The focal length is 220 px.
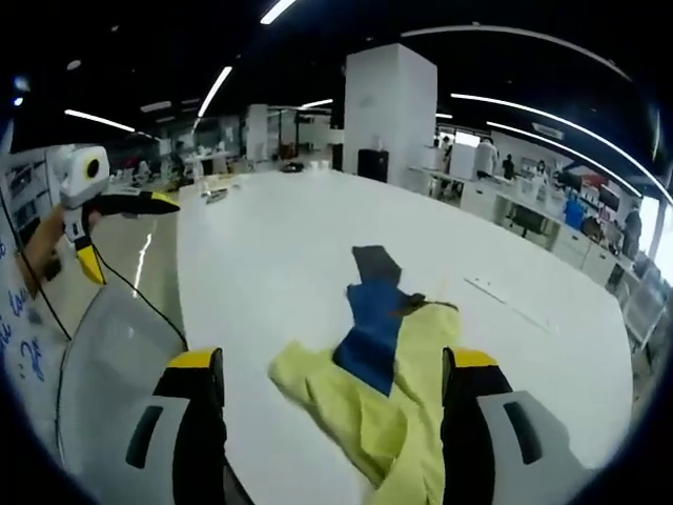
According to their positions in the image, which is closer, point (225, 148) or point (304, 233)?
point (304, 233)

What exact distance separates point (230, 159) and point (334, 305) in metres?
6.743

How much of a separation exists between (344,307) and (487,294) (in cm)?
33.9

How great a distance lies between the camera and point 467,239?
0.671 m

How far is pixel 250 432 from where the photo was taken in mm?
184

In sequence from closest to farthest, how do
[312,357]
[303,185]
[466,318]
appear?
[312,357] < [466,318] < [303,185]

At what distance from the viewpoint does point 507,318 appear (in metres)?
0.346

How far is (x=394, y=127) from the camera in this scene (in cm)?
248.2

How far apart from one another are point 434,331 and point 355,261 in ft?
0.886

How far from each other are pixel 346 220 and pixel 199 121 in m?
6.642

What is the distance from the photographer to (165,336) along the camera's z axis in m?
0.298

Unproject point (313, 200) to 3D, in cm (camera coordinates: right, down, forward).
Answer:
(-8.0, -22.8, 94.8)

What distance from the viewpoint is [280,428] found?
7.70 inches

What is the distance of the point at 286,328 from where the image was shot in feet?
1.120

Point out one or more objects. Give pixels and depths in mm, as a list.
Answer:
- thin pale strip (505,289): 429 mm
- white pillar (389,105): 2403 mm
- yellow cloth (410,410): 204 mm

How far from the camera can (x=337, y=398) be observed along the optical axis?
0.227 metres

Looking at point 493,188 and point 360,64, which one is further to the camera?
point 360,64

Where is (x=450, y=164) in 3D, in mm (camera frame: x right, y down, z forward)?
(1364, -1019, 2165)
